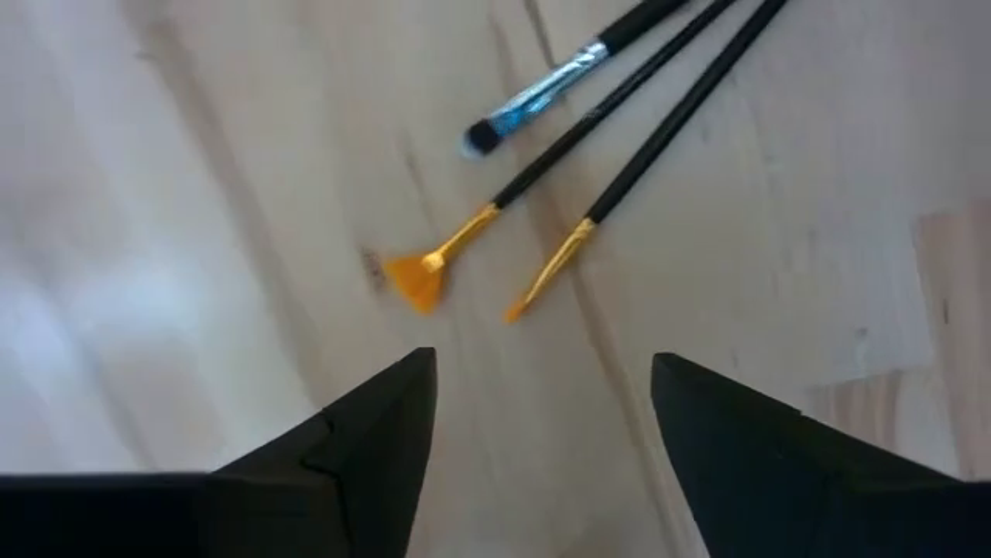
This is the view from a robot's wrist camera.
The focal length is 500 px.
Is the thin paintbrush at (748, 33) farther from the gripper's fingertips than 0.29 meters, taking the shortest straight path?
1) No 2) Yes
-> 1
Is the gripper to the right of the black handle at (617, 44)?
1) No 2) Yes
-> 1
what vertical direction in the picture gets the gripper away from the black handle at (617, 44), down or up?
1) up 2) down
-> 2
